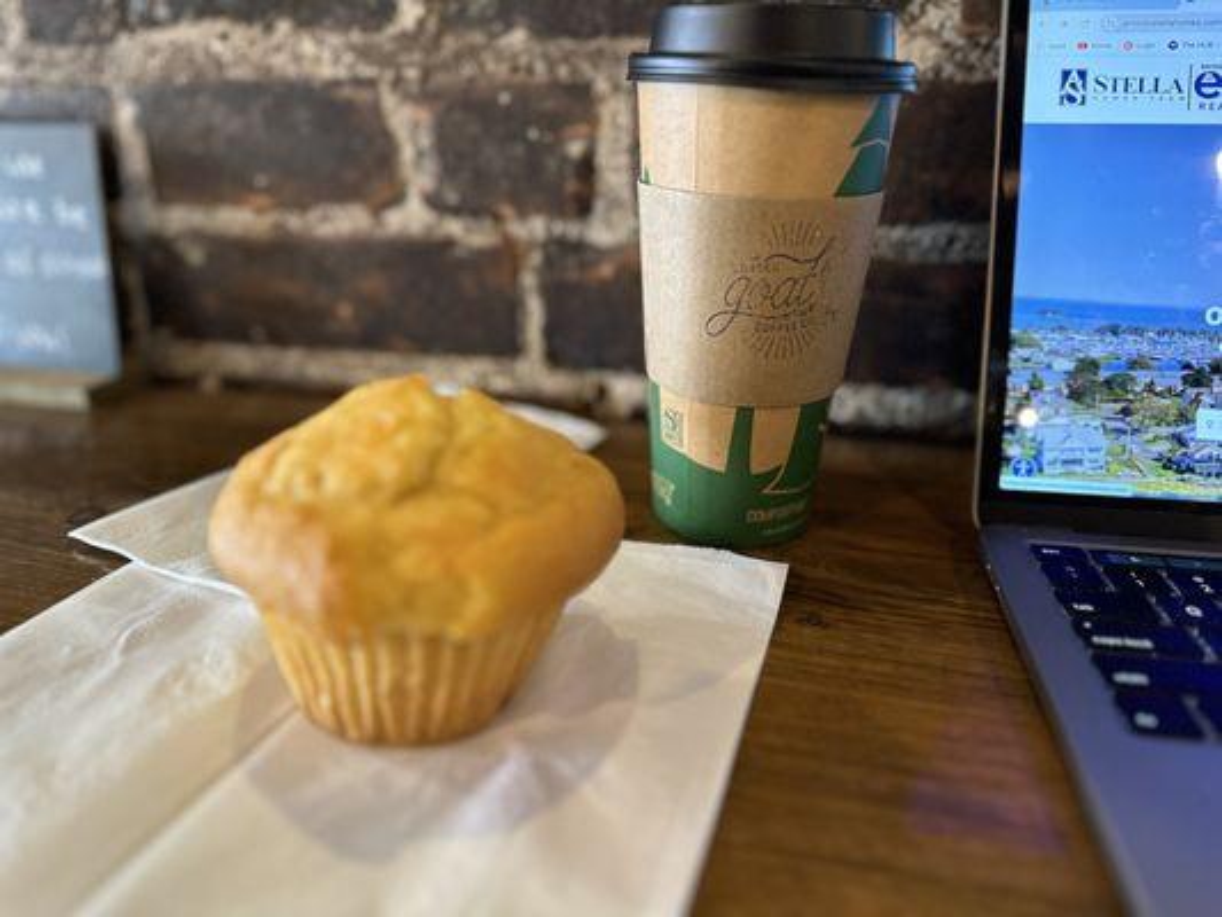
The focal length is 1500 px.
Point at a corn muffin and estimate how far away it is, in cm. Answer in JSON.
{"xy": [411, 555], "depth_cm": 33.9}
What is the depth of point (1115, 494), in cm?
44.2
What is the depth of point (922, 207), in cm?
51.7
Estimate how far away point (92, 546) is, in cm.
45.2
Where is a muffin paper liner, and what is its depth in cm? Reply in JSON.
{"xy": [404, 679], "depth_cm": 34.8}
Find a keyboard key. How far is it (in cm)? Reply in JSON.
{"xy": [1138, 638], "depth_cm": 38.1}
